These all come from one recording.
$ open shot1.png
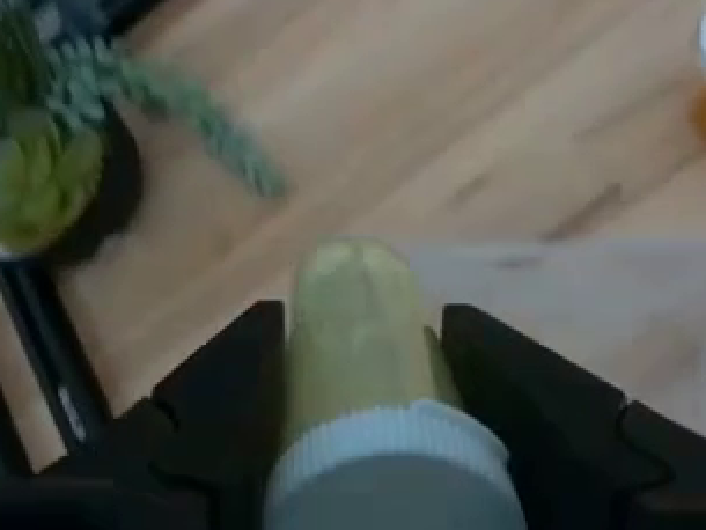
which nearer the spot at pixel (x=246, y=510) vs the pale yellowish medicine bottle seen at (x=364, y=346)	the spot at pixel (x=246, y=510)
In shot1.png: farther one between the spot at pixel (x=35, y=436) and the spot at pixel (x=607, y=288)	the spot at pixel (x=35, y=436)
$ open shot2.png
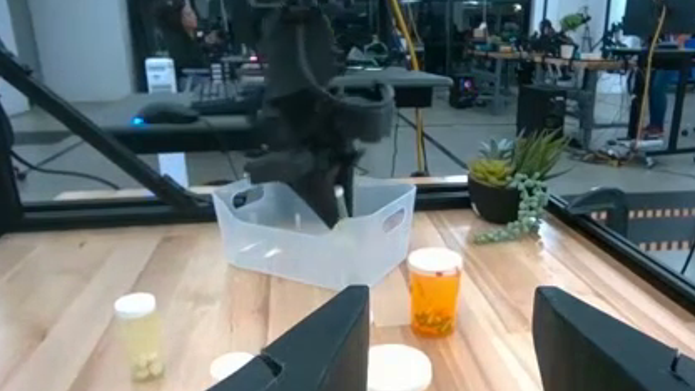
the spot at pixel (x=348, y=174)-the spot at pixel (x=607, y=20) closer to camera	the spot at pixel (x=348, y=174)
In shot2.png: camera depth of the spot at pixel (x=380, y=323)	48 cm
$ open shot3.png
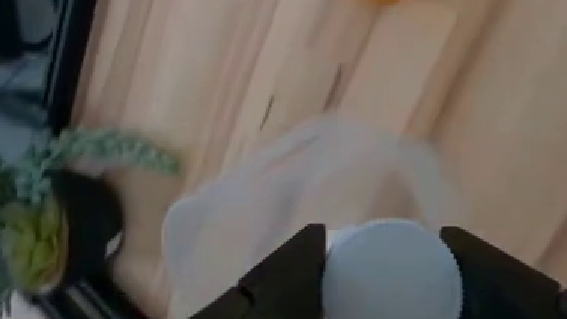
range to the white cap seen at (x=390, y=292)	9 cm
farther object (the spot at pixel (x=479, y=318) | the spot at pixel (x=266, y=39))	the spot at pixel (x=266, y=39)
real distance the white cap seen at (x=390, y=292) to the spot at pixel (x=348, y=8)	23 cm
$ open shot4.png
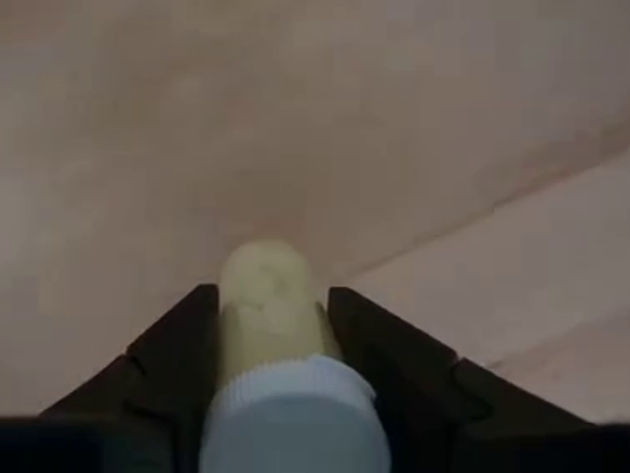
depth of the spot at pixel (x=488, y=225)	16 cm
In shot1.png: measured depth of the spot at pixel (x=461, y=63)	36 cm
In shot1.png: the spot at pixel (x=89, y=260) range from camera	40 cm
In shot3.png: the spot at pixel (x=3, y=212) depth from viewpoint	38 cm
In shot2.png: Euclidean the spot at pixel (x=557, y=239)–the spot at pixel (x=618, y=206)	13 cm
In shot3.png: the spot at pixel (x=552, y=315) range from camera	6 cm
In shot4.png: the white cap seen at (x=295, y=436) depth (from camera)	7 cm
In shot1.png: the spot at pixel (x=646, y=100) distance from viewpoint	34 cm
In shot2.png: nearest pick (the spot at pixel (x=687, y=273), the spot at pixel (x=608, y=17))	the spot at pixel (x=687, y=273)
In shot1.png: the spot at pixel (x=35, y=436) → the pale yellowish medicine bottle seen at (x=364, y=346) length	34 cm
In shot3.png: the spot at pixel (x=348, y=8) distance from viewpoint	29 cm
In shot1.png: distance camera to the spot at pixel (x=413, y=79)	37 cm
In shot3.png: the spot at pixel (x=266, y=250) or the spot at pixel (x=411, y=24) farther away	the spot at pixel (x=266, y=250)
